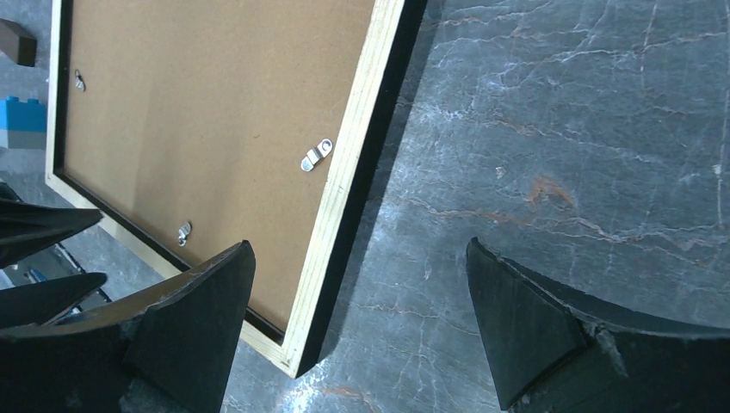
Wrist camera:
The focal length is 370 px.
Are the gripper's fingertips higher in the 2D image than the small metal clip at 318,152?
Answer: no
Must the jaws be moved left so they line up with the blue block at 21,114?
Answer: yes
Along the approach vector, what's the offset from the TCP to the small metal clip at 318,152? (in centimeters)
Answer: 6.9 cm
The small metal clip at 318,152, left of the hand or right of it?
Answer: left
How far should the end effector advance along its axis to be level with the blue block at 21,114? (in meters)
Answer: 0.231 m
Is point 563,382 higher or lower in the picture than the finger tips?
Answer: lower
